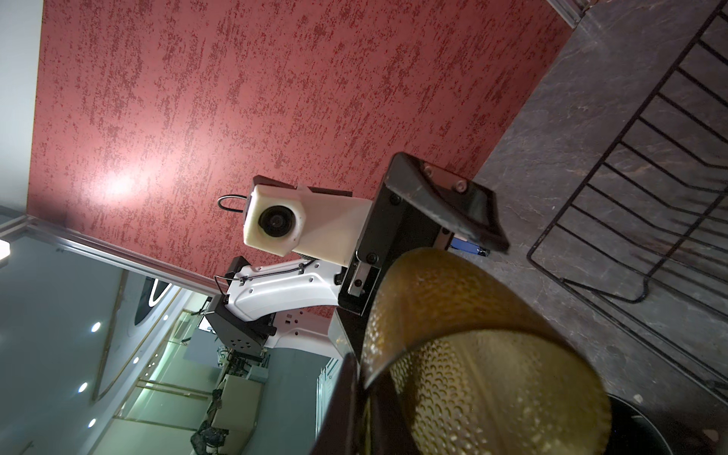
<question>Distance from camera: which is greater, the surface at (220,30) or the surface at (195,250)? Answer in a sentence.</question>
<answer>The surface at (195,250) is the more distant one.</answer>
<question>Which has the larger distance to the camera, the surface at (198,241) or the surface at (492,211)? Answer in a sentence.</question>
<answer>It's the surface at (198,241).</answer>
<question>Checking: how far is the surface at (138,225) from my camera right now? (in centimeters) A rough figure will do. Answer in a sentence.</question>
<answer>That's 67cm.</answer>
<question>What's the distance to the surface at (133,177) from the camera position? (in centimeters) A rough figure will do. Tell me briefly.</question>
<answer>Depth: 62cm.</answer>
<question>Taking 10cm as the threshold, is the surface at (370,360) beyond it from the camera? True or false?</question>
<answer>false</answer>
